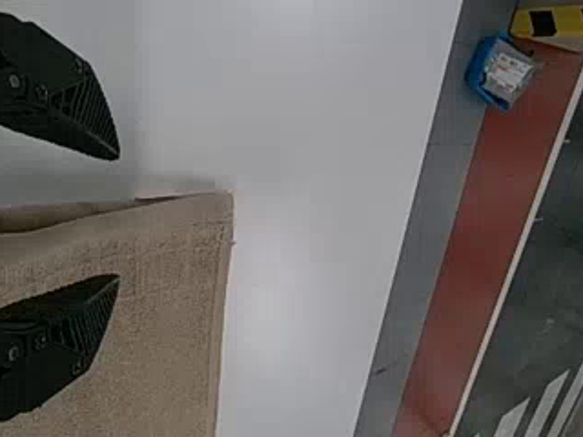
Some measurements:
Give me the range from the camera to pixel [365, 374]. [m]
0.479 m

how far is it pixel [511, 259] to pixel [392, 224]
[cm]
266.5 cm

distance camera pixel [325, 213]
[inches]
13.8 in

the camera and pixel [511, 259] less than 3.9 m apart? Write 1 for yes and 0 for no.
1

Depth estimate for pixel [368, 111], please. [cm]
33.9 cm

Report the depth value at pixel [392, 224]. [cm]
40.8 cm

